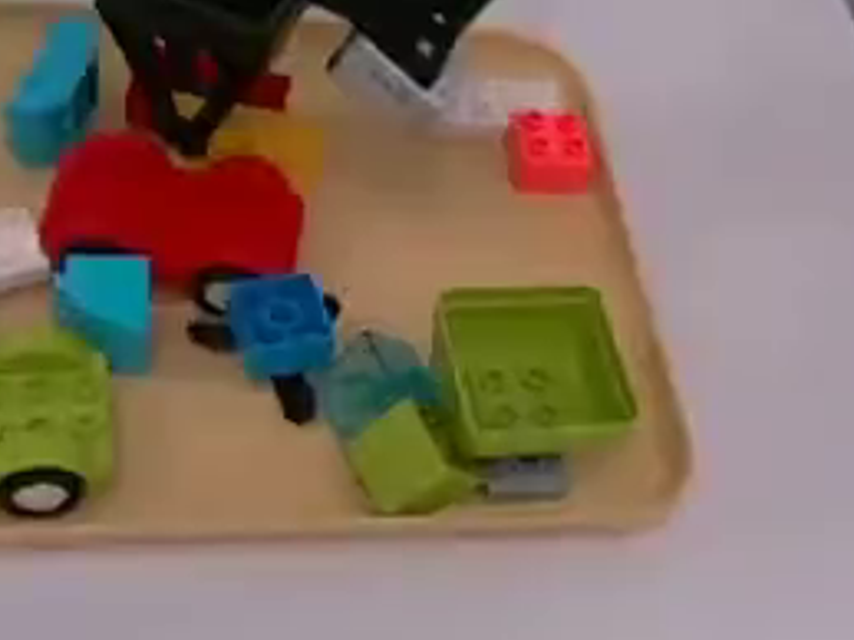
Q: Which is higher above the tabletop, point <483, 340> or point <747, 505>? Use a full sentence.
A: Of point <483, 340> and point <747, 505>, point <483, 340> is higher.
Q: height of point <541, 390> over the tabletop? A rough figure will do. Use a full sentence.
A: Relative to the tabletop, the height of point <541, 390> is 3 centimeters.
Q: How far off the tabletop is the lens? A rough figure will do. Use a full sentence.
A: The camera is 40 centimeters above the tabletop.
